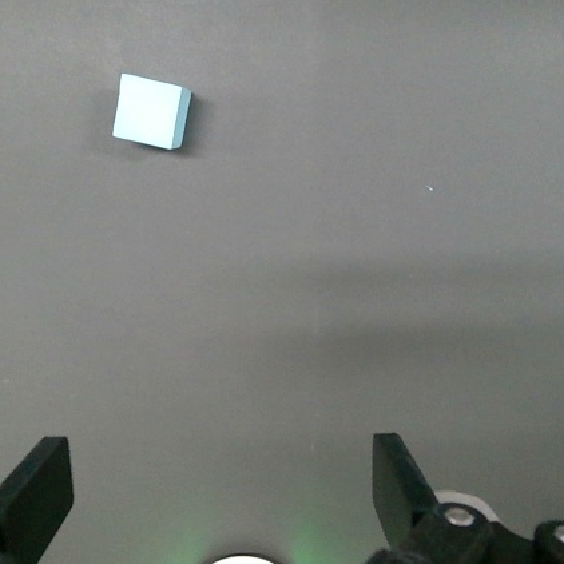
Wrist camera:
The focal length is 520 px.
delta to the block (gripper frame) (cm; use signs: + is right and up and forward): [-9, +19, +33]
